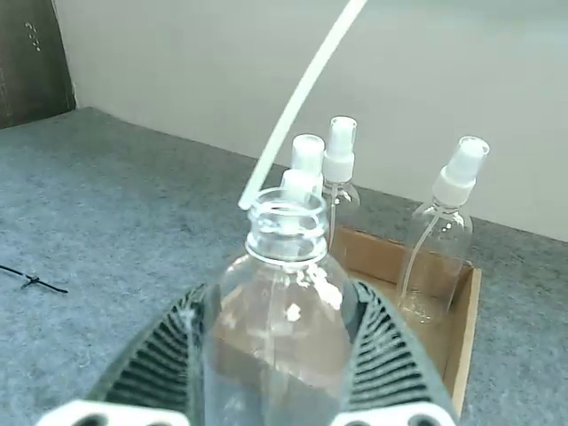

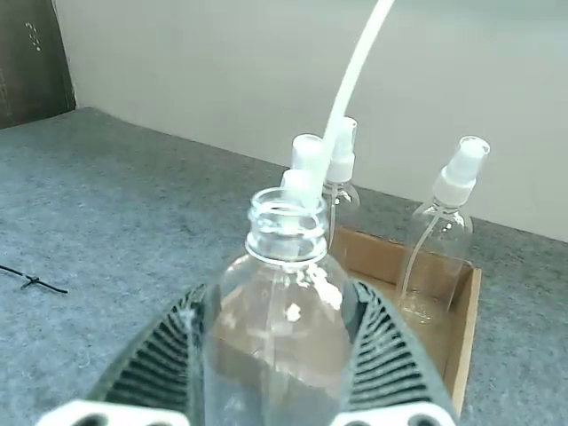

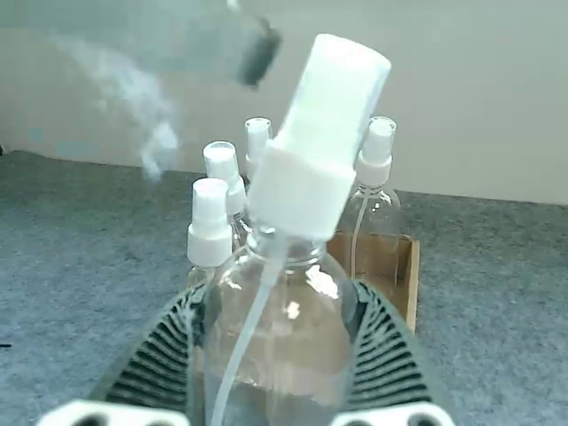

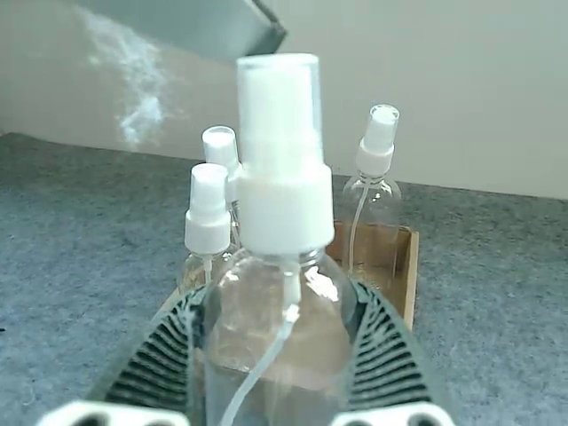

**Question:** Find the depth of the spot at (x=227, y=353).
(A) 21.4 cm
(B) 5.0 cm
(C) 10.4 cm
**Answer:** C

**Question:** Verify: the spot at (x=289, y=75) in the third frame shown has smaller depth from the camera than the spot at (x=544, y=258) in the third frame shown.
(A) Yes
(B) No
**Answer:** B

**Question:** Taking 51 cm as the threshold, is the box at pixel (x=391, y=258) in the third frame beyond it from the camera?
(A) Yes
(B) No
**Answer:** B

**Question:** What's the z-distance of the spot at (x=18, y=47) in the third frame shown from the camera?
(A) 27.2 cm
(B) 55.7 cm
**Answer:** B

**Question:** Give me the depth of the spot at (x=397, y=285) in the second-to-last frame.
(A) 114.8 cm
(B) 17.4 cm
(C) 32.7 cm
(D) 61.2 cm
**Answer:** C

